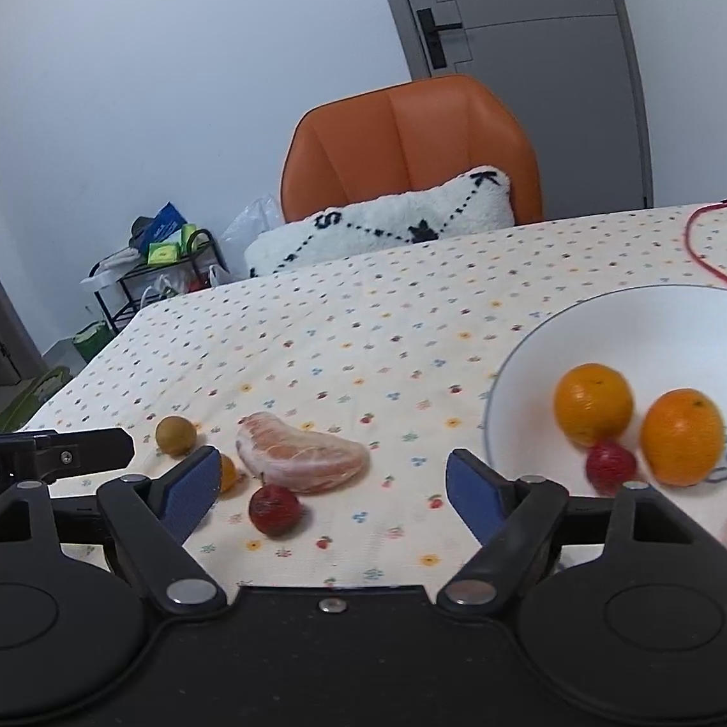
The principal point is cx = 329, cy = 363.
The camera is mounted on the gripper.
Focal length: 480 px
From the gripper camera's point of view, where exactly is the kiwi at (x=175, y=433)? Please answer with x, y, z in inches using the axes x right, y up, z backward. [-4.1, -2.4, -11.7]
